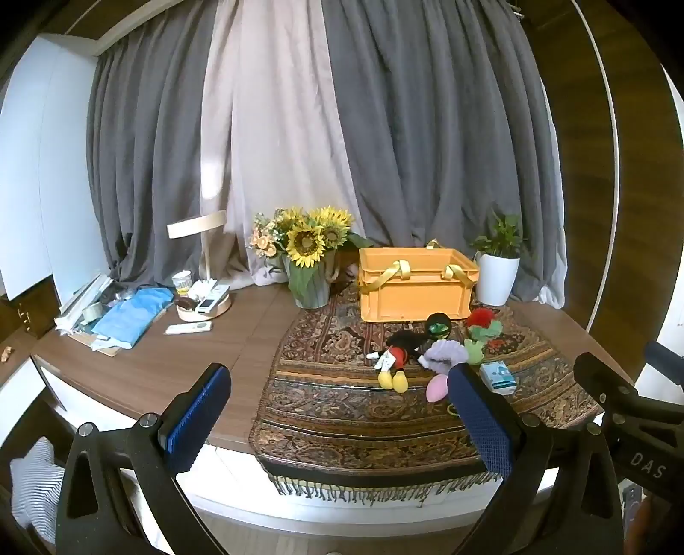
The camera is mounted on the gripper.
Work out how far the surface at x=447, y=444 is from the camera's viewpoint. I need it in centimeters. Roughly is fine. 32 cm.
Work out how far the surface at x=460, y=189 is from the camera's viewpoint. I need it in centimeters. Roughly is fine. 69 cm.
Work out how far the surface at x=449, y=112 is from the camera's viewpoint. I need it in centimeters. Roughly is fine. 58 cm.
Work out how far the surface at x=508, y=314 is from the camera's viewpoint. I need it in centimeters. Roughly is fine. 65 cm.
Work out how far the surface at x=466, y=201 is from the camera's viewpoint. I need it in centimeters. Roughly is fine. 78 cm.
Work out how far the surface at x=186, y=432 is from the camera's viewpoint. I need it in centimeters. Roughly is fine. 7 cm.
